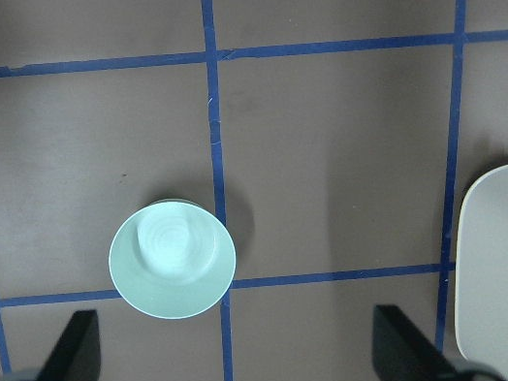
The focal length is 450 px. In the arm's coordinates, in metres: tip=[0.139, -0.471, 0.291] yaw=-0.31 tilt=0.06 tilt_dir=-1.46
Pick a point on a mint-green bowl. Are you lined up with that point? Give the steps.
Mint-green bowl: pixel (173, 257)
Spot straight below the gripper: (204, 164)
Error right in the picture: about -0.036 m
Error up in the picture: about -0.099 m
Picture right, in the arm's axes = (cos(yaw), sin(yaw)) = (cos(-0.31), sin(-0.31)) = (0.952, -0.305)
Picture up, in the arm's axes = (-sin(yaw), cos(yaw)) = (0.305, 0.952)
Move = error right * picture right + error up * picture up = -0.036 * (0.952, -0.305) + (-0.099) * (0.305, 0.952) = (-0.064, -0.083) m
Target = tip + move = (0.139, -0.471) + (-0.064, -0.083) = (0.075, -0.554) m
Length of the move = sqrt((-0.064)^2 + (-0.083)^2) = 0.105 m
Lined up (within 0.02 m)? 0.105 >= 0.02, so no
